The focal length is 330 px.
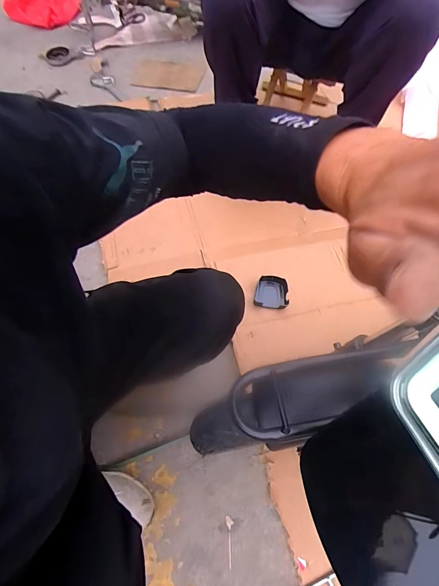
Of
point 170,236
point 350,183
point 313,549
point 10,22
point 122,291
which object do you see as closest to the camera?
point 350,183

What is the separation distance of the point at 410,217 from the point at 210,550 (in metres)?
0.757

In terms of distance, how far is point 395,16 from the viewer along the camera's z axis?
2.251 feet

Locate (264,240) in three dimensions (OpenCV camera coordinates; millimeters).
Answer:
(139, -162, 1013)

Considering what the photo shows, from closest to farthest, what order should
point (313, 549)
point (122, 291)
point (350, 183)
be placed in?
1. point (350, 183)
2. point (122, 291)
3. point (313, 549)

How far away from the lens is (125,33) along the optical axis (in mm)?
1505

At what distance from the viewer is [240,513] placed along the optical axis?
26.42 inches

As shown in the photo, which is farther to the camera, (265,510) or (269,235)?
(269,235)

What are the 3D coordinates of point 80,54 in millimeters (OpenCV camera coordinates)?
(-653, -1121, 1541)

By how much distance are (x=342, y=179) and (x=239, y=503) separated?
0.703 m

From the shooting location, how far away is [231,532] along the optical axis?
65.8cm

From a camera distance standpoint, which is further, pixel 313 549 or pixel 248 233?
pixel 248 233

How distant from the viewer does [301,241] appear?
3.337ft

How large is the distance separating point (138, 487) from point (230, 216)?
74.3cm

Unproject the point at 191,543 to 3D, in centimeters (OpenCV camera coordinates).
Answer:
(-5.6, 49.9, 65.4)

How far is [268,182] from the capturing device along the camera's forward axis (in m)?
0.289

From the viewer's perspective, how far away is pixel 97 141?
25.7 cm

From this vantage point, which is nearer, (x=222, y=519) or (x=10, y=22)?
(x=222, y=519)

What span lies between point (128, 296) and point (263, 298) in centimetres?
41.3

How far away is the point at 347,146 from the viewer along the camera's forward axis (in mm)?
189

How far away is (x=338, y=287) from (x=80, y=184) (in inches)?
31.00

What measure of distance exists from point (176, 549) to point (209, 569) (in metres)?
0.073

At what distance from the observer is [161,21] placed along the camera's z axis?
1.555 m
